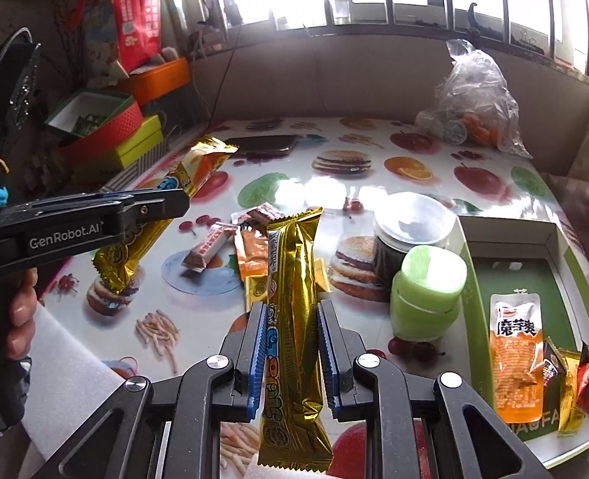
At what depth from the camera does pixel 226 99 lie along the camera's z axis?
0.65 metres

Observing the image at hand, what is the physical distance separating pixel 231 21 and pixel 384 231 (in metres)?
0.70

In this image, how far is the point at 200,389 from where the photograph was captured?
6.5 centimetres

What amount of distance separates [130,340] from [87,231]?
19.8 centimetres

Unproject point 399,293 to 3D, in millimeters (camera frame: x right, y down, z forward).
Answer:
(74, 38, 179)

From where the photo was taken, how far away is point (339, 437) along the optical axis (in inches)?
5.95

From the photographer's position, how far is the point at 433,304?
0.515 ft

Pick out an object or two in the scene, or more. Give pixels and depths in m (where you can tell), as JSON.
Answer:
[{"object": "green-lined box", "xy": [511, 247], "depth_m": 0.234}, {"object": "clear-lidded jar", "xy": [409, 229]}, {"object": "orange pouch", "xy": [515, 353]}, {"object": "green tub", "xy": [427, 296], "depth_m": 0.157}]

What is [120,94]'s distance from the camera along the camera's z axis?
450mm

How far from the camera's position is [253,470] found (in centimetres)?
13.4

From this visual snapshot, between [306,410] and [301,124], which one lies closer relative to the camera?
[306,410]

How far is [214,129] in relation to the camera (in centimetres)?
63.4

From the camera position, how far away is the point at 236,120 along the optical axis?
26.21 inches

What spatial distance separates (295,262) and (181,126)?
28.10 inches

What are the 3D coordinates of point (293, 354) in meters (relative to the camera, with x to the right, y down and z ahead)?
(0.000, 0.046, 0.101)

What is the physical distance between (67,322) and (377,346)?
358 mm

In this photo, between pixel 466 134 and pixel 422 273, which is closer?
pixel 422 273

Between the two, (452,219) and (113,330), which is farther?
(113,330)
